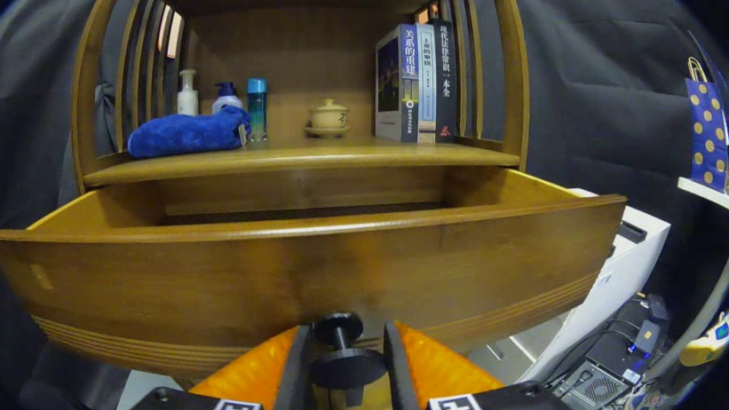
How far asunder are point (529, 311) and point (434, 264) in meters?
0.132

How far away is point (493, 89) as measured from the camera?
0.886 m

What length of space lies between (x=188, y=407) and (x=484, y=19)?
4.003 feet

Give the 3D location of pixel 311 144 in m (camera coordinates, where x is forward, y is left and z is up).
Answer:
(0.438, 0.082, 0.109)

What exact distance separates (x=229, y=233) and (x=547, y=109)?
1454 millimetres

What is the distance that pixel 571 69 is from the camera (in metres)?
0.934

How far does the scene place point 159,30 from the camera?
33.5 cm

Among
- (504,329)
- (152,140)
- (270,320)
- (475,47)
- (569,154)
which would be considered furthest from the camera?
(569,154)

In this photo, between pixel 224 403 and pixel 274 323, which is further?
pixel 274 323

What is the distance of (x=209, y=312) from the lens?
131mm

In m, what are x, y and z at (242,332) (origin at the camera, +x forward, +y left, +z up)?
(0.140, 0.068, -0.083)

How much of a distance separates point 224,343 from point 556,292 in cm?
26.4

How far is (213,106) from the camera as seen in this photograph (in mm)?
516

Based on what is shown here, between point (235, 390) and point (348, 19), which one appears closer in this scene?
point (235, 390)

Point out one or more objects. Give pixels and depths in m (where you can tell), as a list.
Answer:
- white pump bottle [187, 93]: 0.488 m
- wooden drawer [304, 272]: 0.135 m
- dotted bag [709, 134]
- blue folded cloth [186, 133]: 0.344 m
- wooden countertop [304, 159]: 0.291 m
- blue-capped bottle [225, 95]: 0.513 m

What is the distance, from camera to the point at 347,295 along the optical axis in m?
0.146

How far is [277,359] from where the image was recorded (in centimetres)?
10.0

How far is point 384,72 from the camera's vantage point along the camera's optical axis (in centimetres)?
53.6
